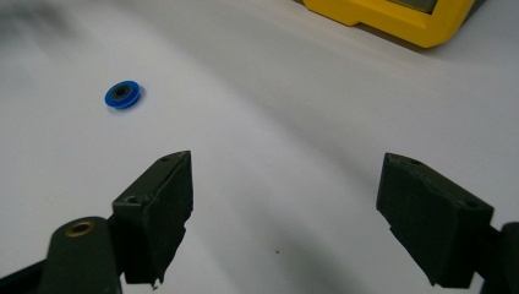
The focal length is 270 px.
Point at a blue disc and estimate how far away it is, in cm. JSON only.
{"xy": [123, 94], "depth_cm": 22.0}
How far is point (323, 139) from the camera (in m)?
0.178
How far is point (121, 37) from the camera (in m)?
0.280
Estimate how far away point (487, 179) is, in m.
0.149
